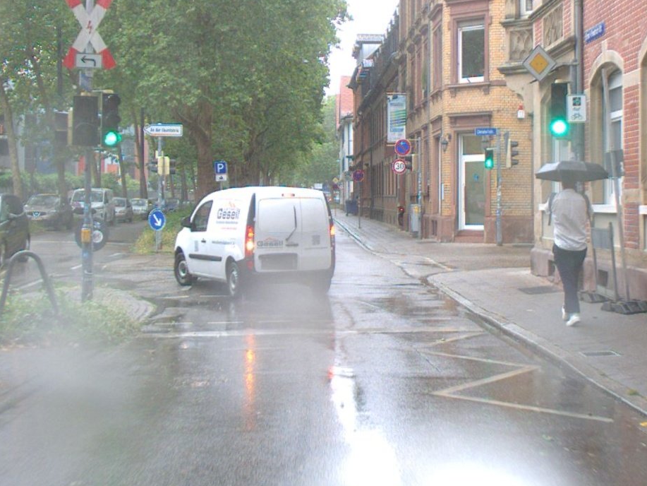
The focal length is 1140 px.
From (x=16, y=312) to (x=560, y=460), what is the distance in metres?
6.57

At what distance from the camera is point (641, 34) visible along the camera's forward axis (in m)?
15.3

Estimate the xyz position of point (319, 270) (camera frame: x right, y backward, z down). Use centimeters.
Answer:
(-7, -1904, 43)

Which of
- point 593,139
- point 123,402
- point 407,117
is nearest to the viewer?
point 123,402

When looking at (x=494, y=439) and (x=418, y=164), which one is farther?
(x=418, y=164)

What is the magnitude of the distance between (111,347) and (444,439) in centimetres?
611

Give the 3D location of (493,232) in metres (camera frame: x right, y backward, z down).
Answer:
(5.36, -35.81, -0.30)

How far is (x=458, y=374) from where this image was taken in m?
10.3

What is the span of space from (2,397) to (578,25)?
1224 centimetres

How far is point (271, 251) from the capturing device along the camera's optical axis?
18.8 meters

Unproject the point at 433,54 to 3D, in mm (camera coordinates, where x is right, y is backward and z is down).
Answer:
(3909, -40218, -6370)

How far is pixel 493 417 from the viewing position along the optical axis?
8.25 m

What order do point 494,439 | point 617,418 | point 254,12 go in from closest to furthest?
point 494,439 → point 617,418 → point 254,12

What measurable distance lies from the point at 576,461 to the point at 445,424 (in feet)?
19.9

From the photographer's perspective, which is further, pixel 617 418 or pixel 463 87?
pixel 463 87

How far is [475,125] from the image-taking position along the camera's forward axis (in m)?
36.1

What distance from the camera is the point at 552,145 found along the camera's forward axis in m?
21.1

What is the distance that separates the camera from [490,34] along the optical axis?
35.7 meters

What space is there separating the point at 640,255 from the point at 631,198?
0.84m

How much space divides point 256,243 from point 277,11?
3354 centimetres

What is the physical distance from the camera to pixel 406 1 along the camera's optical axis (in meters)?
51.6

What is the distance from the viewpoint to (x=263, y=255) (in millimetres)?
18753

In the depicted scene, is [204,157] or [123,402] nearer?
[123,402]
